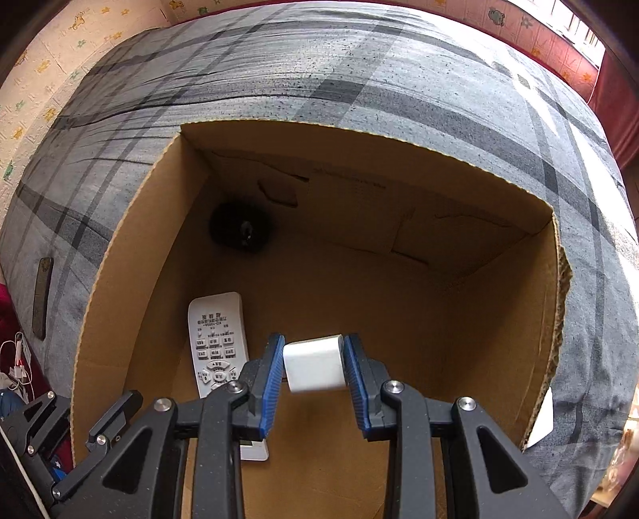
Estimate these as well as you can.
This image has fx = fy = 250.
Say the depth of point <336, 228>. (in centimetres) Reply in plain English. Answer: Seen from the camera, point <336, 228> lies at a depth of 17.9 cm.
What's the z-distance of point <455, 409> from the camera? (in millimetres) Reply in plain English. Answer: Looking through the camera, point <455, 409> is about 65 mm away.
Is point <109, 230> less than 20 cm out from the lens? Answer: Nope.
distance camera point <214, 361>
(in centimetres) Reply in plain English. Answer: The z-distance from the camera to point <214, 361> is 16.4 cm.
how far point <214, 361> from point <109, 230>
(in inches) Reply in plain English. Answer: From point <214, 361> to point <109, 230> it is 9.8 in.
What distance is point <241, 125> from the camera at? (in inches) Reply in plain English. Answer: In this image, the depth of point <241, 125> is roughly 4.2 in.
